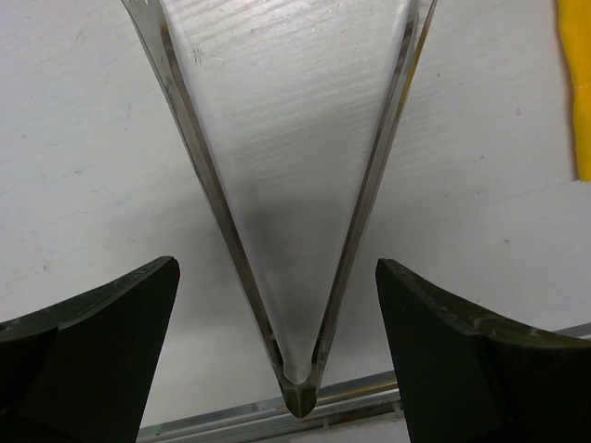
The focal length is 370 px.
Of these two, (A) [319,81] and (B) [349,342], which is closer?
(A) [319,81]

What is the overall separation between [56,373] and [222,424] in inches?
8.10

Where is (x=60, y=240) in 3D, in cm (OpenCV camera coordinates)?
(-12.6, 1.0, 19.2)

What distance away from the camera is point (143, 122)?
0.167 meters

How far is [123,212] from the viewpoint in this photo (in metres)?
0.185

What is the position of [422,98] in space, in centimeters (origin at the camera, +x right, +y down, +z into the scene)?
(5.6, -5.4, 16.2)

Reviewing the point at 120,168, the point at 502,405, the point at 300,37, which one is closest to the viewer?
the point at 502,405

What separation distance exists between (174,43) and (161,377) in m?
0.195

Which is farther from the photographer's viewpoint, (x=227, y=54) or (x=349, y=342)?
(x=349, y=342)

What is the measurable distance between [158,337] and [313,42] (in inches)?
5.24

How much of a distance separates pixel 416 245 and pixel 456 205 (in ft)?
0.092

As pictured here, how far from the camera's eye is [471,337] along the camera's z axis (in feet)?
0.237

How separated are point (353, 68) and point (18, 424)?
159mm

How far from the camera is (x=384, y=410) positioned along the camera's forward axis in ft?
0.792

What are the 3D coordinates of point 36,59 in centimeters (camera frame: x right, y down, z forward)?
(-11.3, -7.1, 15.7)

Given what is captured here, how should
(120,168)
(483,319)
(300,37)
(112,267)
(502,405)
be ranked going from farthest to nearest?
(112,267), (120,168), (300,37), (483,319), (502,405)

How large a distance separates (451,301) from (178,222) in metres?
0.137

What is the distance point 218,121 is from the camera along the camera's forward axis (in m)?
0.167

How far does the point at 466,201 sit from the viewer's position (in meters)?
0.182

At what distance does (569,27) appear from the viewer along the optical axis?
0.150 meters

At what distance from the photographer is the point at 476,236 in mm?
189

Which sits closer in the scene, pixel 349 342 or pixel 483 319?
pixel 483 319

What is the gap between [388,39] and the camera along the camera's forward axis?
15.3 centimetres
